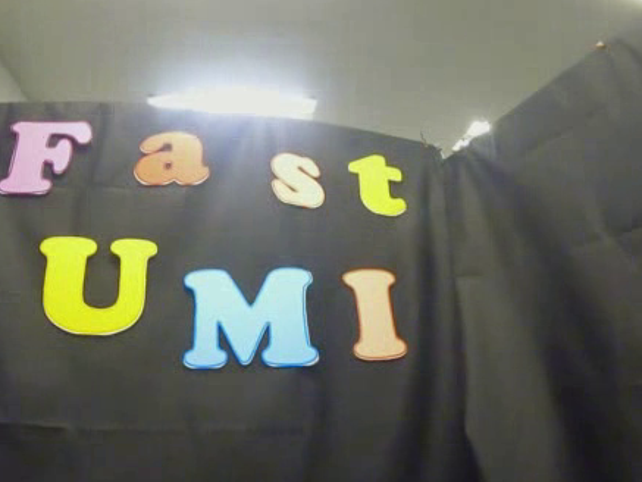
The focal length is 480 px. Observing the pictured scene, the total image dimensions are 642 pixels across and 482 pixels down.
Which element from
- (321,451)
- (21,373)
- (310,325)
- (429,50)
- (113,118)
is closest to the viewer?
(21,373)

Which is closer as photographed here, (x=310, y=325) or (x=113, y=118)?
(x=310, y=325)

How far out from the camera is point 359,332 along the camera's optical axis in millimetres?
1383

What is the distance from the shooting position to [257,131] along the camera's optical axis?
174.7 cm

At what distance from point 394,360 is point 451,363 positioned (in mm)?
173

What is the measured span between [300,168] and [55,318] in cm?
99.6

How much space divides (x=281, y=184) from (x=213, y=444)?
97.8 cm

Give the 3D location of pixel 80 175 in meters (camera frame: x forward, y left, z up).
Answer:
(1.436, 0.759, 0.282)

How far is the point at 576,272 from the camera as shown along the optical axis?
1131 mm

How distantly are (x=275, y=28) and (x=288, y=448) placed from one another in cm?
280.2

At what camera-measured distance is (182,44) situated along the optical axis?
294.9 cm

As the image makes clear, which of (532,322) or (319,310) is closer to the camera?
(532,322)

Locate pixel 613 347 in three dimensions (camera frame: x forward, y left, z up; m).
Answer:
(0.954, -0.698, -0.217)

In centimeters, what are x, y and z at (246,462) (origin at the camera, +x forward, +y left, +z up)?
(109.1, 17.4, -64.0)

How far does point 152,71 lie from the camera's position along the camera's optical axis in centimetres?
316.0

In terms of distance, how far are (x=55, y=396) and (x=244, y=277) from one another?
66.1 centimetres

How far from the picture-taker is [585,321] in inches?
41.63

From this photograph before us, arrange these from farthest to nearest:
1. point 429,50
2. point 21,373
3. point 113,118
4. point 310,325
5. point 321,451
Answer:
point 429,50 → point 113,118 → point 310,325 → point 321,451 → point 21,373

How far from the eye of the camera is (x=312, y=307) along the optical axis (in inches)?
54.82

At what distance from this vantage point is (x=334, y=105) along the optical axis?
3531 millimetres

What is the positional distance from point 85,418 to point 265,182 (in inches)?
40.04

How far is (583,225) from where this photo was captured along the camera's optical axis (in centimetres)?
115.2

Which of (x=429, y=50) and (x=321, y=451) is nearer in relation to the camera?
(x=321, y=451)
